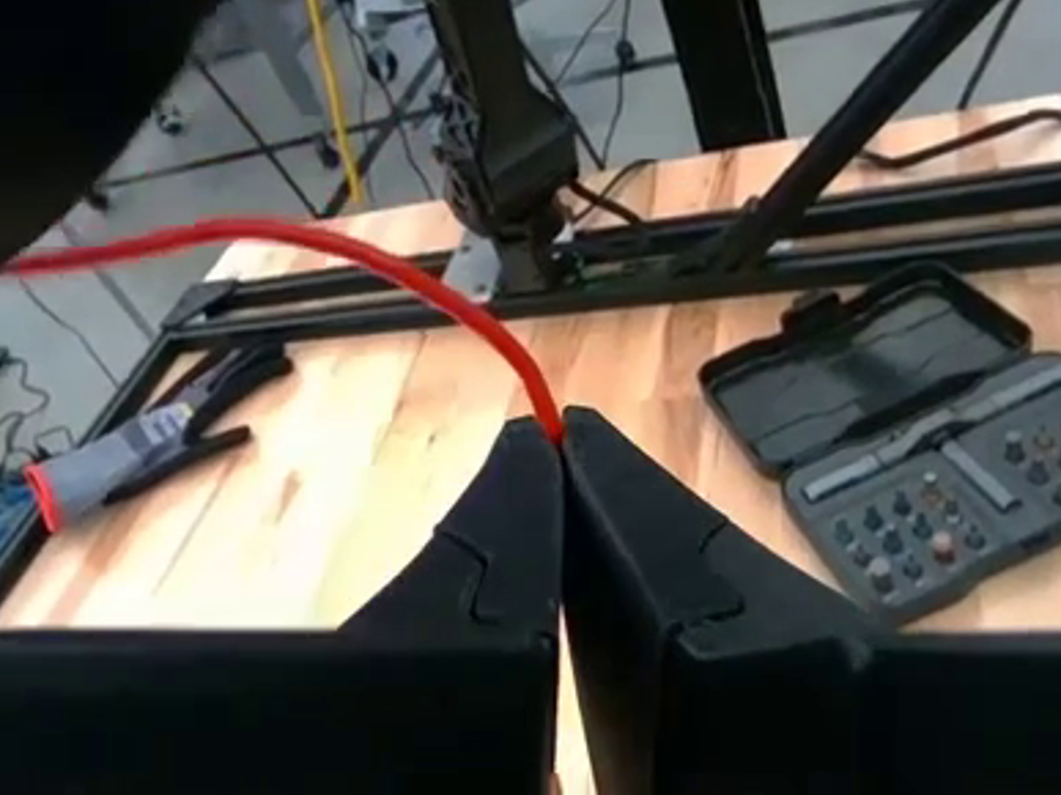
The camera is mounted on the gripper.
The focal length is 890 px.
Input: Before I do anything, I need to know how wide the tool case is.
a. 6.2 inches
b. 13.1 inches
c. 27.9 inches
Output: a.
